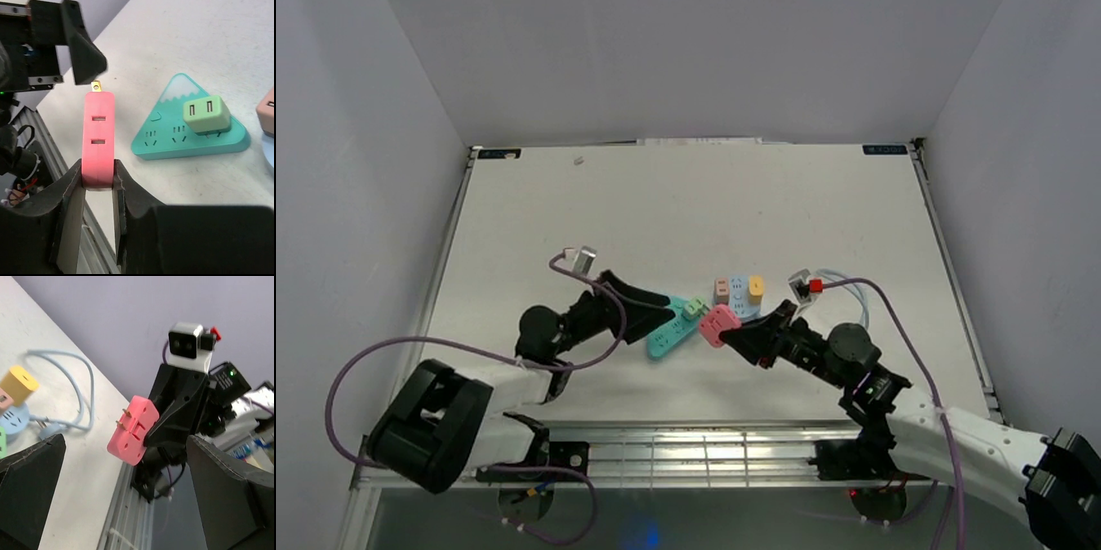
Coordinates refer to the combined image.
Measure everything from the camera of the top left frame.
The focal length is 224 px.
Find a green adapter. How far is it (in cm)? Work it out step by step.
Pixel: (206, 114)
Edges: (182, 118), (229, 111)
Apparent span = sqrt((229 - 182)^2 + (118 - 111)^2) = 48 px
True span ≈ 5.0 cm
Distance = focal length * true span / apparent span = 224 * 5.0 / 48 = 23.3 cm
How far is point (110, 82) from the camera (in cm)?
52.2
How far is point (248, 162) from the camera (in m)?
0.252
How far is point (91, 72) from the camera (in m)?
0.235
